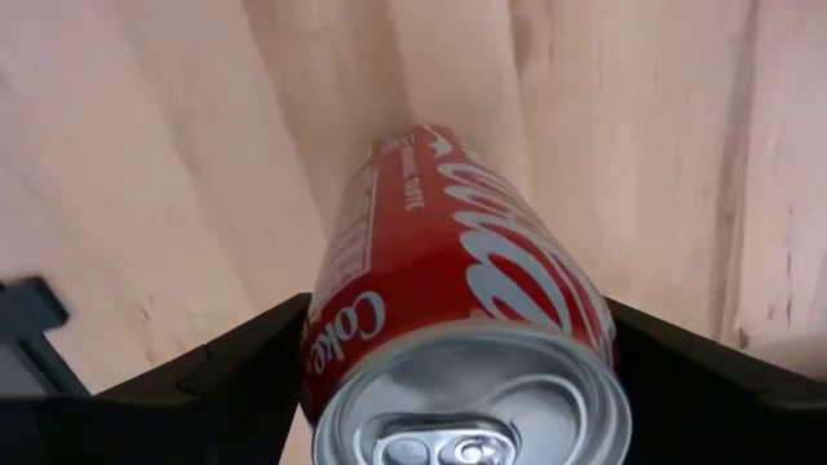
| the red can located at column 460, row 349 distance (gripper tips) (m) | 0.04 |
